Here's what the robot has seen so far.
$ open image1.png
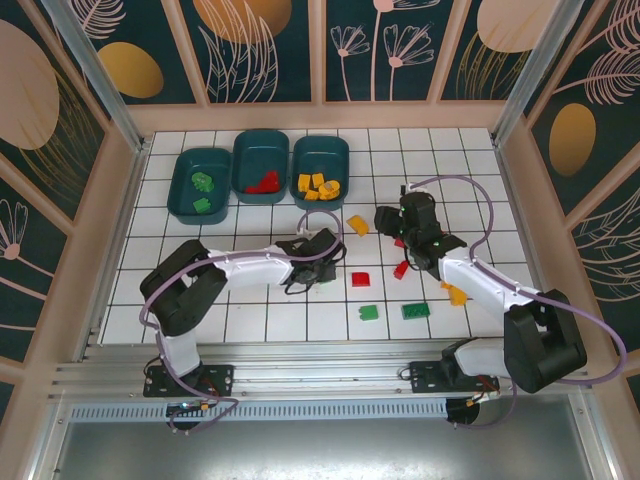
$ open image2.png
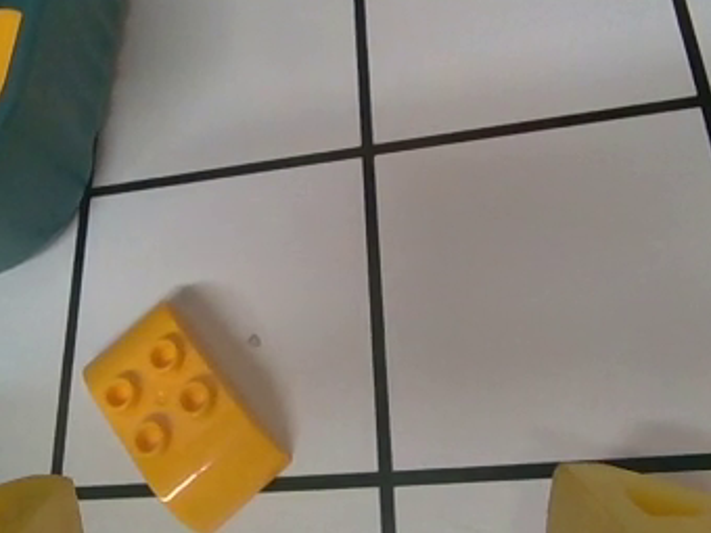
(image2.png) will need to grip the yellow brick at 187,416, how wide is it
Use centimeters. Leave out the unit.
3.2
